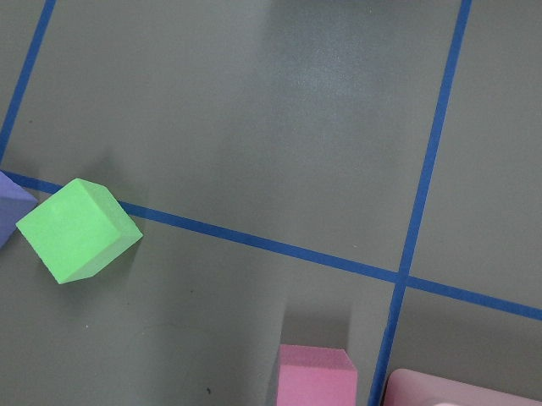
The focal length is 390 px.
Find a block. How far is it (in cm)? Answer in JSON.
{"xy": [80, 228], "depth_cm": 30.9}
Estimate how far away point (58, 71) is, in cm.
38.2
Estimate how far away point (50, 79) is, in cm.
38.1
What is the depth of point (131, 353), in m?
0.36
